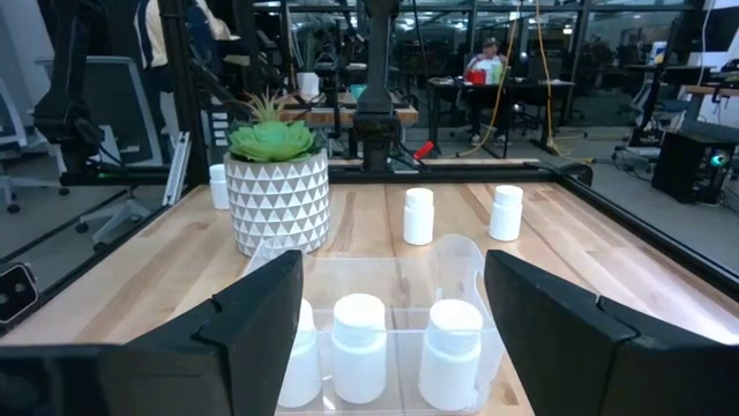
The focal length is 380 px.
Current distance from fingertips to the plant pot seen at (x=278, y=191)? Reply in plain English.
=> The plant pot sits 35 centimeters from the gripper's fingertips.
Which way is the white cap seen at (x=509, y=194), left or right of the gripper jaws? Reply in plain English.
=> To line up with the white cap seen at (x=509, y=194), the gripper must shift right.
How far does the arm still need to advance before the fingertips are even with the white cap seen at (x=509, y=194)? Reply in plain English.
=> Moving straight along its axis, the tool tip reaches the level of the white cap seen at (x=509, y=194) after 38 centimeters.
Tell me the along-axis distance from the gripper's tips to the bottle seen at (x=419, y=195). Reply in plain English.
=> Along the tool axis, the bottle seen at (x=419, y=195) sits beyond the tool tip by 38 centimeters.
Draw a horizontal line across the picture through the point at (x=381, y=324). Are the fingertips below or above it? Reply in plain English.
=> In the picture, the fingertips are above the point at (x=381, y=324).
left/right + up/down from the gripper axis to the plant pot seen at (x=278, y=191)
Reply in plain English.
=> In the tool frame, pointing the fingers straight at the plant pot seen at (x=278, y=191) calls for a shift of 12 centimeters to the left and 8 centimeters down.
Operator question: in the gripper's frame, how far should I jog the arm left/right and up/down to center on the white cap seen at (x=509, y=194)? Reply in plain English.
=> The sideways and vertical offset from the gripper's axis to the white cap seen at (x=509, y=194) is 18 centimeters to the right and 10 centimeters down.
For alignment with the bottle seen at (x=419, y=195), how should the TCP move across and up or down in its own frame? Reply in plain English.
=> Aligning the claw with the bottle seen at (x=419, y=195) in the gripper frame takes 6 centimeters to the right and 10 centimeters down.
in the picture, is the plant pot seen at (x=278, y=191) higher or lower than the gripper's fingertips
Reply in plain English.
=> The plant pot seen at (x=278, y=191) is higher in the picture.
